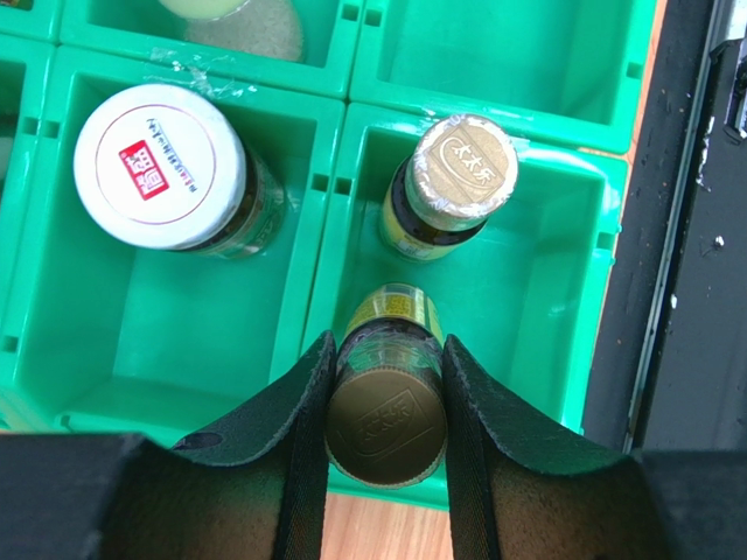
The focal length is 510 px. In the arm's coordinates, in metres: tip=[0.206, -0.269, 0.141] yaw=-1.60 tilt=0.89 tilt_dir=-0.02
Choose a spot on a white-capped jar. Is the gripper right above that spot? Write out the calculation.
White-capped jar: pixel (180, 193)
Spot straight below the gripper: (390, 346)
Error right in the image ≈ -0.079 m
Error up in the image ≈ 0.052 m
Image right, in the arm's axes = (cos(yaw), sin(yaw)) = (cos(-1.60), sin(-1.60)) = (-0.029, -1.000)
Image up, in the arm's axes = (-sin(yaw), cos(yaw)) = (1.000, -0.029)
Move = error right * image right + error up * image up = -0.079 * (-0.029, -1.000) + 0.052 * (1.000, -0.029) = (0.054, 0.077) m
Goal = tip + move = (0.206, -0.269) + (0.054, 0.077) = (0.260, -0.192) m
Length of the move = sqrt(0.054^2 + 0.077^2) = 0.094 m
Lined up (within 0.02 m)? 0.094 >= 0.02, so no
